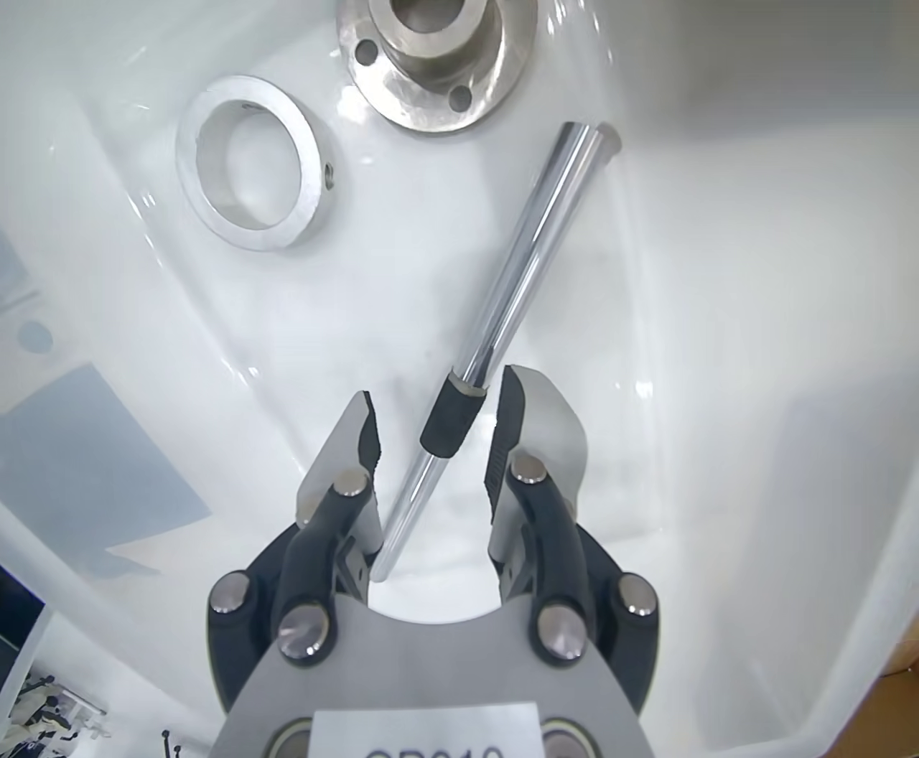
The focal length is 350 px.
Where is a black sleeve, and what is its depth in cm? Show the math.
Location: (454, 418)
Edges: (432, 408), (470, 427)
Size in the image = √((470 − 432)² + (427 − 408)²) = 42 px
Physical size ≈ 1.9 cm
Distance from the camera = focal length × physical size ÷ size in the image = 350 × 1.9 ÷ 42 = 15.8 cm
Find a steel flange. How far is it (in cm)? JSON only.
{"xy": [438, 66], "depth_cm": 10.1}
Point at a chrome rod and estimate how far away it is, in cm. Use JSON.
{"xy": [533, 244], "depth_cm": 12.4}
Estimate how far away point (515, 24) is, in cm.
9.8
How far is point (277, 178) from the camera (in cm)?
12.7
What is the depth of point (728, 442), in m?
0.161
